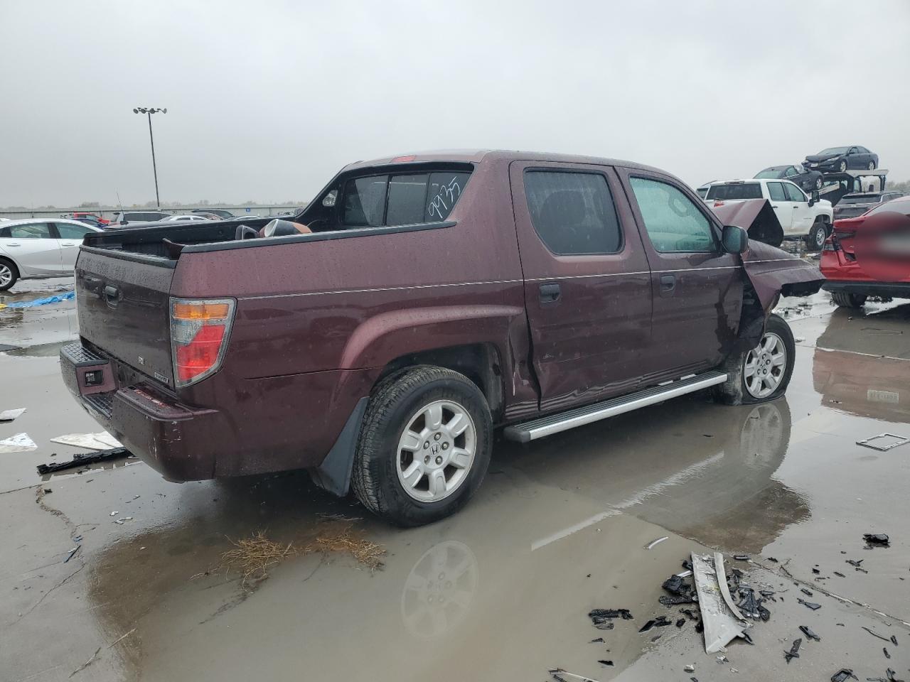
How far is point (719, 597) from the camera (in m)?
2.59
